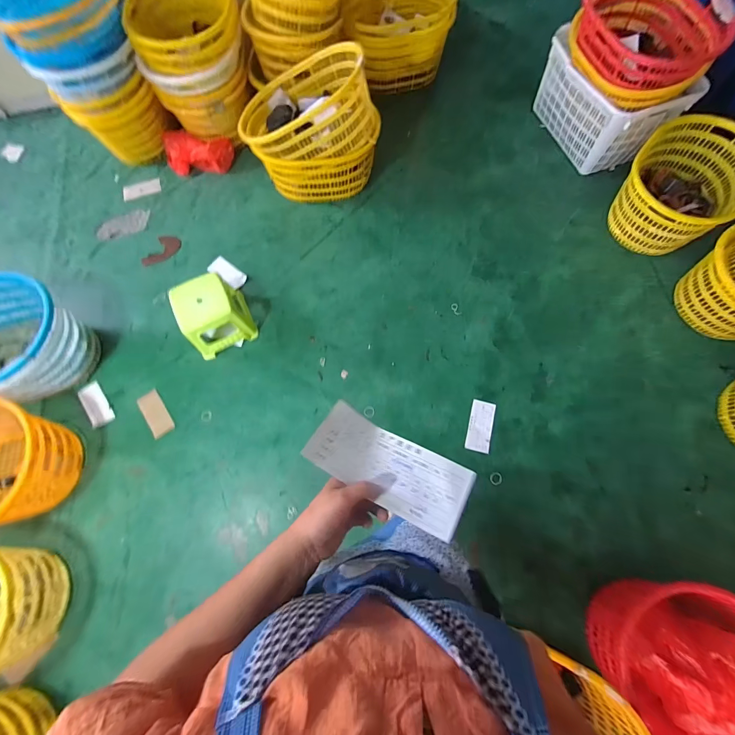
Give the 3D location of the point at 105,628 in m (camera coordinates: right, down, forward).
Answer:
(-0.943, 0.940, 1.213)

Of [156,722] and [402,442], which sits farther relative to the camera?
[402,442]

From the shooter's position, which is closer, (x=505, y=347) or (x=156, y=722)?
(x=156, y=722)

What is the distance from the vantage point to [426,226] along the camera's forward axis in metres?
1.70

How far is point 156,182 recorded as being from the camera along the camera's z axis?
6.061 feet

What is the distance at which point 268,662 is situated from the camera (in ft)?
0.81

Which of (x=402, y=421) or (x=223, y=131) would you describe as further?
(x=223, y=131)

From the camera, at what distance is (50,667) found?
3.886 feet

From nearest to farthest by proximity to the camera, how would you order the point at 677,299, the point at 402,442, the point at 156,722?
the point at 156,722
the point at 402,442
the point at 677,299

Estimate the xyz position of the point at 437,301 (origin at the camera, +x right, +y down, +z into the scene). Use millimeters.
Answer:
(330, -310, 1578)

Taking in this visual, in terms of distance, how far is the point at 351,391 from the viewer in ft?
4.85

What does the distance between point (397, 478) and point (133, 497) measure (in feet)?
4.63

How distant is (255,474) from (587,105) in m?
2.22

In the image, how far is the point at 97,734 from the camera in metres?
0.24

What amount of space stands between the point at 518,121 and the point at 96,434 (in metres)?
2.79

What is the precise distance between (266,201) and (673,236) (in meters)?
1.90

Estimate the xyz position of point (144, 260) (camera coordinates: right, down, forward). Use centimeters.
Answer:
(-112.7, -53.9, 170.3)

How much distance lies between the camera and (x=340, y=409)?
1.548ft

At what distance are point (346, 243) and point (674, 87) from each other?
153.2cm

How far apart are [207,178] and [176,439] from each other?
1.41m

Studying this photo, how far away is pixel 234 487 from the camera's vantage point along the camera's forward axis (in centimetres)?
137.2

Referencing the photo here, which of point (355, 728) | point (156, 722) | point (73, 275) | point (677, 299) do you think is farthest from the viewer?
point (73, 275)

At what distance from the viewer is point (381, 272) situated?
1.64 m
